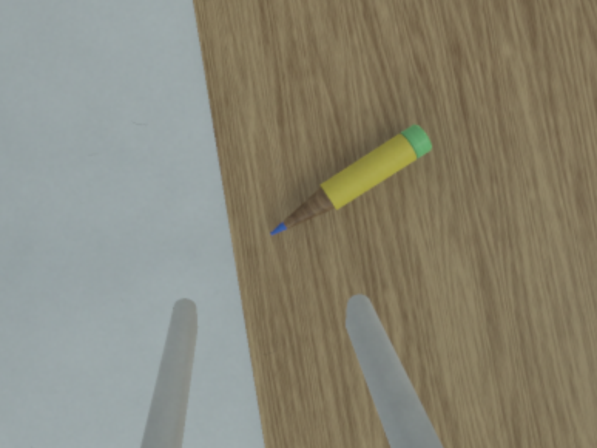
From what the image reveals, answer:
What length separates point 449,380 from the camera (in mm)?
272

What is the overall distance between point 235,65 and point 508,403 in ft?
0.811

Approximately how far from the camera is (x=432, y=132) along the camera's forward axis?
0.895 feet

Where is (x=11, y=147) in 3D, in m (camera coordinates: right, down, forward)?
(-0.196, -0.052, 0.293)

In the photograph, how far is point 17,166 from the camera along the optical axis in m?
0.293

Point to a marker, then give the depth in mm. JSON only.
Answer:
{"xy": [361, 175], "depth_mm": 258}

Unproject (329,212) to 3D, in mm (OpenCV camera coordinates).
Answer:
(17, -7, 277)

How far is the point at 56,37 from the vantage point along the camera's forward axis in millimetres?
291

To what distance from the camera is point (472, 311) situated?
0.891 ft

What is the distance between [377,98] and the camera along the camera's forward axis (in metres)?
0.275

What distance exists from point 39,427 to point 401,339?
0.240m

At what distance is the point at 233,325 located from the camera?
28.2 centimetres

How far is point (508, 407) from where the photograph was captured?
0.887 feet
